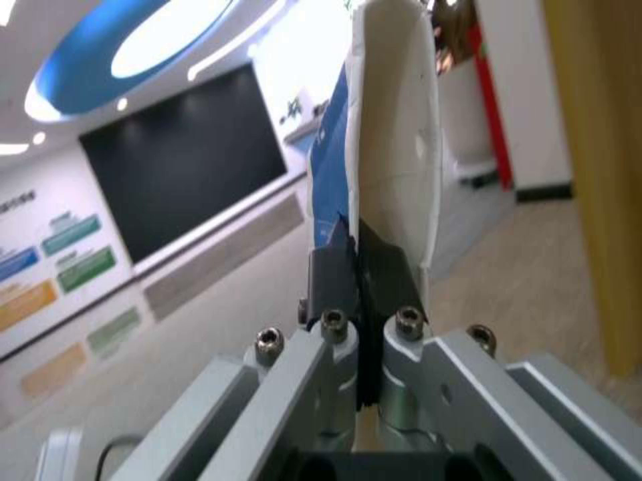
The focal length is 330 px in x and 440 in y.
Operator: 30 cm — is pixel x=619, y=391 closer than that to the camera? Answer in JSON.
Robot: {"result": false}
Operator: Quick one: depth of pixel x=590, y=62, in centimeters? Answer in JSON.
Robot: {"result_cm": 52.5}
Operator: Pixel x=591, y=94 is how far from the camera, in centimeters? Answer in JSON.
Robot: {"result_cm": 53.0}
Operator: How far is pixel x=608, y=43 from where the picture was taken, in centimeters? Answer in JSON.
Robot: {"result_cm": 54.4}
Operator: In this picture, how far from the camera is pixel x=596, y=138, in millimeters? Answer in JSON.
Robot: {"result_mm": 545}
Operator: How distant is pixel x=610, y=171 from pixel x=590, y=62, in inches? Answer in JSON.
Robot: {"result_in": 6.0}
